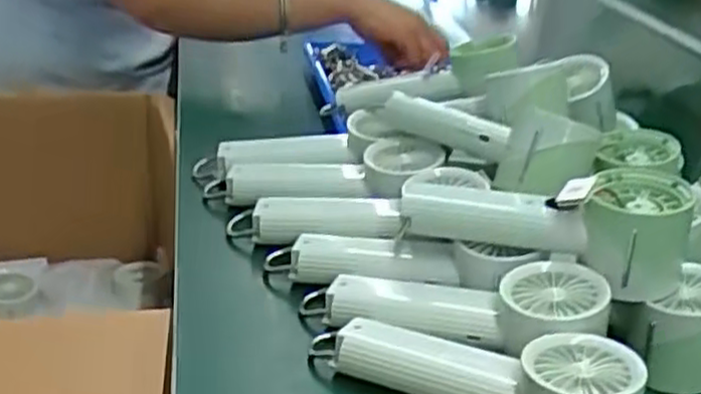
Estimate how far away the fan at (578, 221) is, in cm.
46.3
